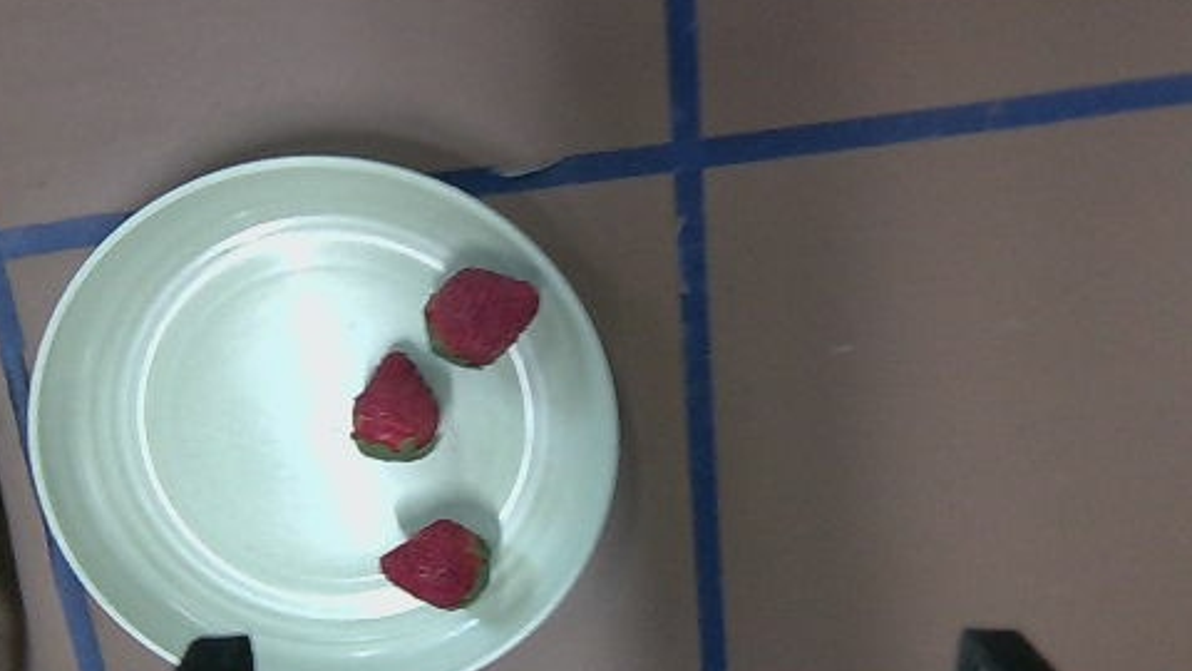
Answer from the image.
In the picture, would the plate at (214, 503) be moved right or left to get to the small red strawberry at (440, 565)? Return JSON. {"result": "right"}
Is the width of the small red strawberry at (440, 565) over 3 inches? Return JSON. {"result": false}
